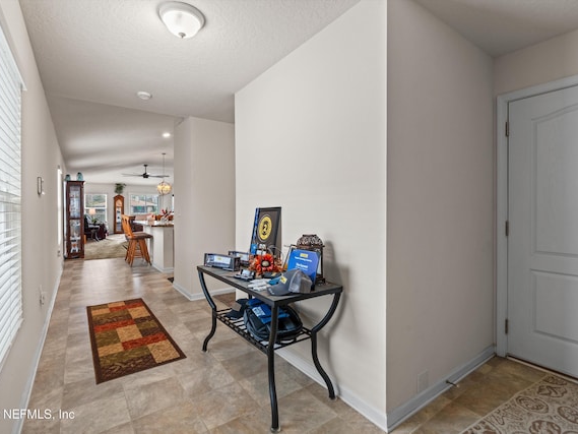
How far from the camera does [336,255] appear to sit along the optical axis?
2.06 m

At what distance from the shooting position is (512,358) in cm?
255

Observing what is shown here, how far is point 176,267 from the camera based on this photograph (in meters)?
4.74

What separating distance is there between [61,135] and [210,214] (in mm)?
3383

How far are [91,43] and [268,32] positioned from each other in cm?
133

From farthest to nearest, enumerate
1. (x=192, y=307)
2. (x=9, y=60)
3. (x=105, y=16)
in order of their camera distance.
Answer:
(x=192, y=307) → (x=105, y=16) → (x=9, y=60)

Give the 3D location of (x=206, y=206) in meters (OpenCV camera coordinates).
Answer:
(-1.15, -0.14, 4.35)

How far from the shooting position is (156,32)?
2187mm

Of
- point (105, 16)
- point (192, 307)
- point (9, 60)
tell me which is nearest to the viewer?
point (9, 60)

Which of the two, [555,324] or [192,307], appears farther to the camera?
[192,307]

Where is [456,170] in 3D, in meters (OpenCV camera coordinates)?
(1.18, -0.33, 2.21)

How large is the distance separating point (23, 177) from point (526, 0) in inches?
133

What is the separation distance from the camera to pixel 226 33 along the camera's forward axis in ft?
7.23

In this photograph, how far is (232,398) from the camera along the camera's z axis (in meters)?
2.03

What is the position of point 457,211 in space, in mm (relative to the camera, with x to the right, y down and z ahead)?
(1201, -35, 2231)

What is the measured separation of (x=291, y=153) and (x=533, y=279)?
2.14 meters

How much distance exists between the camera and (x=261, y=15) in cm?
202

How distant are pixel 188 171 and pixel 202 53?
6.83 ft

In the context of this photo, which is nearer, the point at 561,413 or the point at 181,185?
the point at 561,413

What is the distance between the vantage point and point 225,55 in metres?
2.51

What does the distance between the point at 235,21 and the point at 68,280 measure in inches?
214

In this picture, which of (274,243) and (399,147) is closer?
(399,147)

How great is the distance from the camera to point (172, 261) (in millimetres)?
6100
